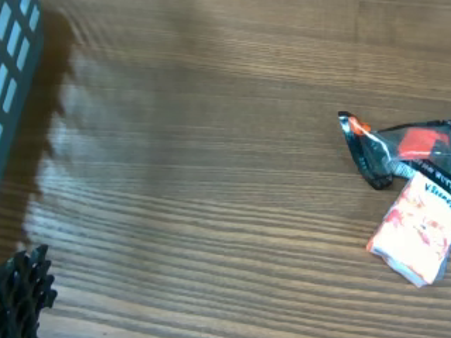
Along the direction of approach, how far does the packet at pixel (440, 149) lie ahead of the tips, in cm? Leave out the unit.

26

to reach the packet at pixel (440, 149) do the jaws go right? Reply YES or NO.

YES

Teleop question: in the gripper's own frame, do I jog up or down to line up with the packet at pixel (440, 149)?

down

